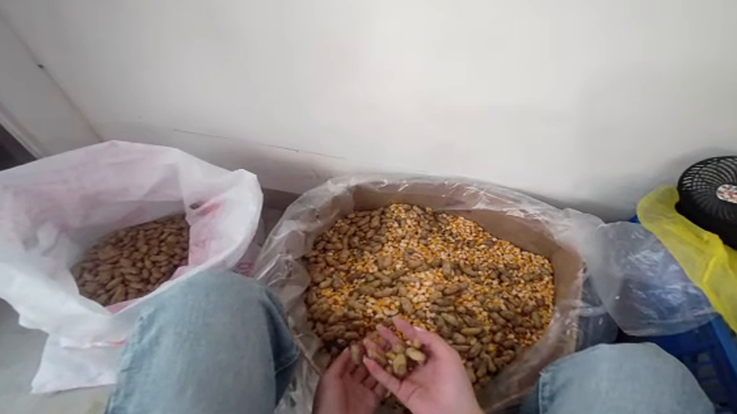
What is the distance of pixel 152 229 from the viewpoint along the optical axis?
945mm

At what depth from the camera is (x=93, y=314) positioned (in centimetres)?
53.8

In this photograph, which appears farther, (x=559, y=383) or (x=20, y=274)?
(x=20, y=274)

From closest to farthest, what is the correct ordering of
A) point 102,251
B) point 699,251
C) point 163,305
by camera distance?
1. point 163,305
2. point 699,251
3. point 102,251

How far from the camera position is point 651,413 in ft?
1.179

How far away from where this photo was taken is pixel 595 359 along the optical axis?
1.387 ft

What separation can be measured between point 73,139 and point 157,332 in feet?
2.194

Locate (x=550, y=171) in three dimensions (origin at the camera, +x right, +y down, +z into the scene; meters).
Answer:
(0.326, -0.085, 0.707)

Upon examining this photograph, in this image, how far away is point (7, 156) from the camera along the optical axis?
778 mm

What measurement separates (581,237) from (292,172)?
1.890 ft

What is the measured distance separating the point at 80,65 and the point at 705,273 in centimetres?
101.0

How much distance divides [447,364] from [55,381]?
69.8 centimetres

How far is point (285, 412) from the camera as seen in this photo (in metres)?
0.576

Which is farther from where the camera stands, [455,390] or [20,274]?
[20,274]

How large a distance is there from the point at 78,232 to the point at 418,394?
2.464 ft

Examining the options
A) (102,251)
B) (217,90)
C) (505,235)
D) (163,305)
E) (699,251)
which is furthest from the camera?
(102,251)

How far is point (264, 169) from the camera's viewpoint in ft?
2.938

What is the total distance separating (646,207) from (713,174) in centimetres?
12.7

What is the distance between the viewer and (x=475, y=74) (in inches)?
23.03

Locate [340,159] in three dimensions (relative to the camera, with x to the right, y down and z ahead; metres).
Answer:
(-0.055, -0.128, 0.826)

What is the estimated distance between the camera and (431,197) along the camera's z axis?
0.790 meters

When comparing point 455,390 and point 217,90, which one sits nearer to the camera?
point 455,390

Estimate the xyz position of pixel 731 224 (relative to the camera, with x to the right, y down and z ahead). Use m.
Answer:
(0.524, 0.035, 0.555)
